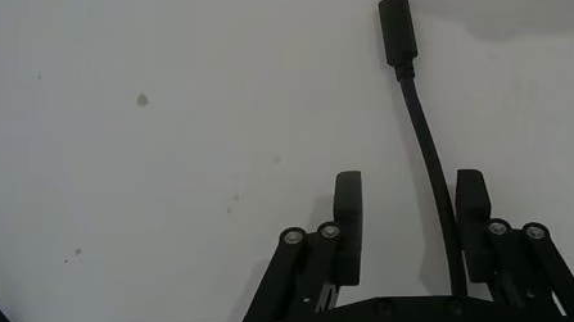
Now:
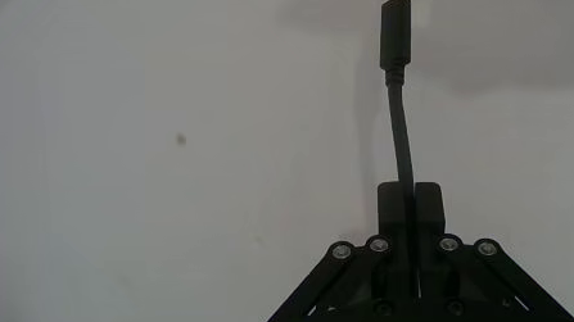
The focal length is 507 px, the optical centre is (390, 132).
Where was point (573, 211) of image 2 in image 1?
[571, 184]
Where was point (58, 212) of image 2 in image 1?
[6, 174]
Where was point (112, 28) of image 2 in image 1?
out of view
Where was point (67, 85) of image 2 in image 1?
[13, 33]
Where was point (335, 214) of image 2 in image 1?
[314, 183]
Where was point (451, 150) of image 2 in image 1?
[441, 116]
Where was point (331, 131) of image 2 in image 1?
[311, 92]
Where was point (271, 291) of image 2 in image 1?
[244, 264]
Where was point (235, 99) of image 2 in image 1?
[204, 54]
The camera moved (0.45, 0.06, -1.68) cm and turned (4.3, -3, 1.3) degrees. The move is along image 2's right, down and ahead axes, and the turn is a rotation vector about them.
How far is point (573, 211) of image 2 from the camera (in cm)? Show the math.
In image 1: (571, 184)
Lens distortion: small
Corrected for the turn = (571, 184) rotated by (-4.3, 3, -1.3) degrees = (605, 220)
Shift in x = 605 − 573 = 32 px
Pixels from centre = 605 − 390 = 215 px
Depth = (focal length × move right − pixels from centre × move ahead) ÷ shift = (507 × 0.45 − 215 × (-1.68)) ÷ 32 = (228.15 − (-361.2)) ÷ 32 = 589.35 ÷ 32 = 18.4 cm
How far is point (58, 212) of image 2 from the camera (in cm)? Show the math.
In image 1: (6, 174)
Lens distortion: too large to triangulate
Estimated depth ≈ 24.8 cm
